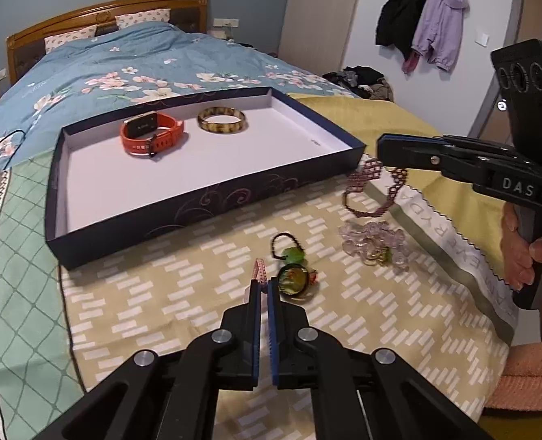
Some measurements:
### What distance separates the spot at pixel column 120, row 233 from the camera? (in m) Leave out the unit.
0.141

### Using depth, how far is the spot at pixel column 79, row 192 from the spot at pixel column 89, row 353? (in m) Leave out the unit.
0.149

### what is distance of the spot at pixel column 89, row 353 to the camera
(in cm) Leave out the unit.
9.8

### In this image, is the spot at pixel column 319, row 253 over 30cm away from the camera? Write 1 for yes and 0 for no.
0

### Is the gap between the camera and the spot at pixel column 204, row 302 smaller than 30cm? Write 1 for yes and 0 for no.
1

